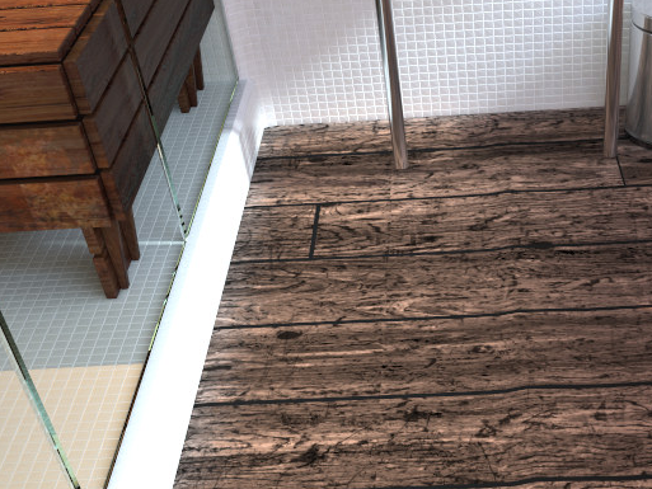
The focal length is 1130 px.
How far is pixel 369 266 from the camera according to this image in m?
2.04

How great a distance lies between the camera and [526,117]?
2.49m

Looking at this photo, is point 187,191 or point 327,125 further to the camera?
point 327,125

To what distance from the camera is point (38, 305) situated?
1.27 meters

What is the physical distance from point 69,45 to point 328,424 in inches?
25.2

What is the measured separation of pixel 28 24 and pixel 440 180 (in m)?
1.11

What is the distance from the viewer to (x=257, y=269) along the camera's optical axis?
6.82 ft

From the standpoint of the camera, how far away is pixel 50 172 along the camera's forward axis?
134cm

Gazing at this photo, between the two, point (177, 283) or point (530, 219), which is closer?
point (177, 283)

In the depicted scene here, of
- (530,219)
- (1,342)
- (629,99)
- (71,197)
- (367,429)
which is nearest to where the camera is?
(1,342)

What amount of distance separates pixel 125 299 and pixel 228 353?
337 mm

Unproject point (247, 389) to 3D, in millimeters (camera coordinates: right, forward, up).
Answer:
(-124, 1778, -228)

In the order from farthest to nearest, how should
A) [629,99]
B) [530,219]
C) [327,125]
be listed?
[327,125] > [629,99] > [530,219]

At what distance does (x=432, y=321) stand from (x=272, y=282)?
32cm

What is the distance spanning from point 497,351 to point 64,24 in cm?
80

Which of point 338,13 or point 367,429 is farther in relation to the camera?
point 338,13

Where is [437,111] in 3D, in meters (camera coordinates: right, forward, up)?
(0.25, 2.54, 0.30)

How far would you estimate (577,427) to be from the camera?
1.60 meters

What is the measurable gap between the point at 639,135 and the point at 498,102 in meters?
0.35

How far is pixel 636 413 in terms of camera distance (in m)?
1.61

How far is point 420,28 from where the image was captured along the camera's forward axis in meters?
2.43

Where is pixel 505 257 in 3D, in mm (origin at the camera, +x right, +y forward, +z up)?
(322, 2015, -22)

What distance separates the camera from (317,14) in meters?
2.44
